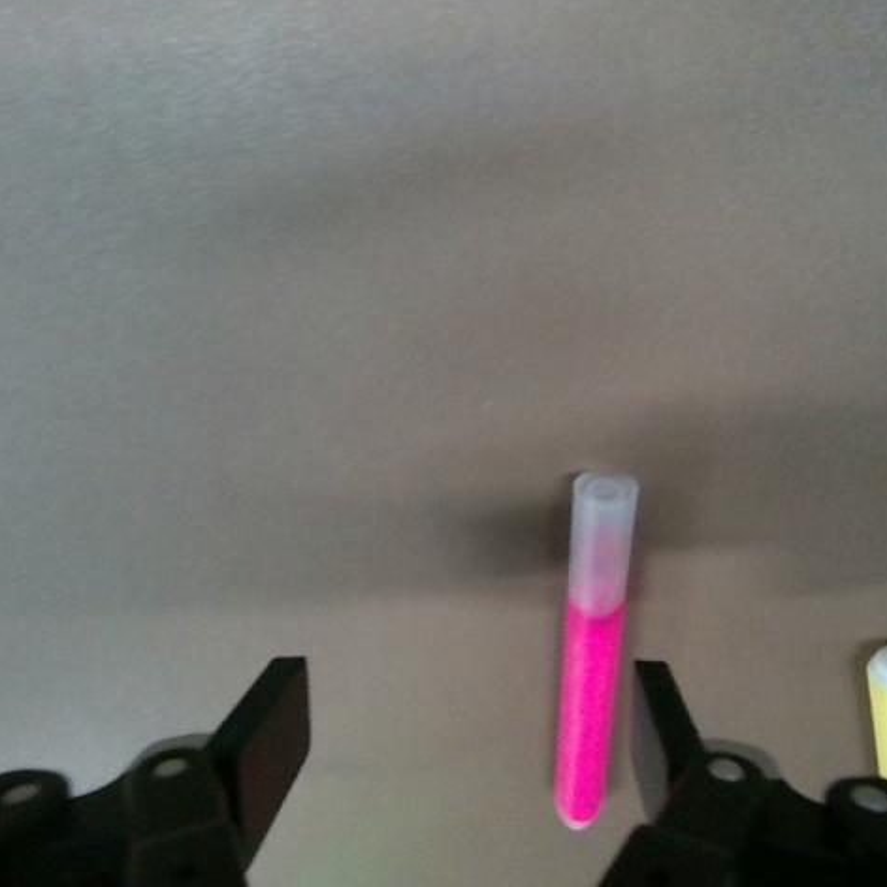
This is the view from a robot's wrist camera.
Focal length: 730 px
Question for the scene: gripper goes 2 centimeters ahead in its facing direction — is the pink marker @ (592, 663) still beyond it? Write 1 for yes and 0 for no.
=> 1
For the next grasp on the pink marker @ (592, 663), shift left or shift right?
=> Right
